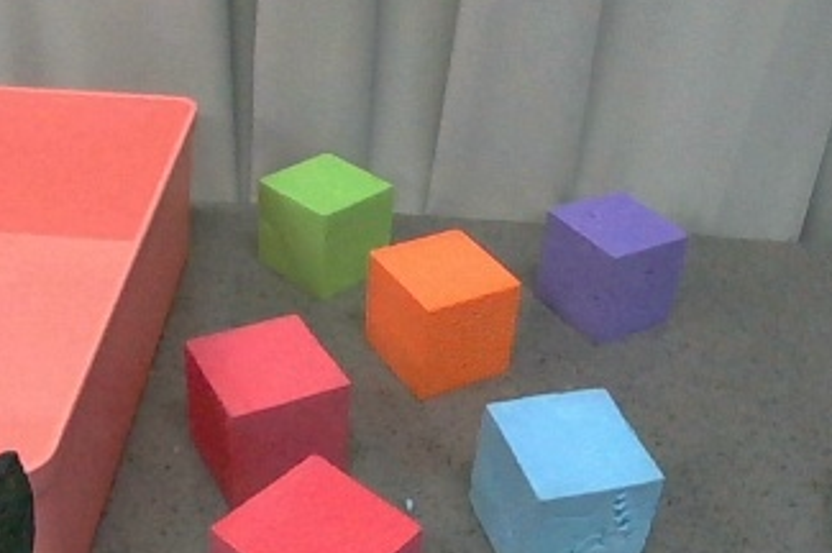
Prompt: If a sideways scanning beam hits the orange block located at column 441, row 305 after the plain blue block located at column 567, row 482, is it travelling toward the left or right?
Response: Left.

Prompt: If the orange block located at column 441, row 305 slid steadily rightward across the picture while the plain blue block located at column 567, row 482 stayed put, would their side-to-side gap shrink at first?
Response: Yes.

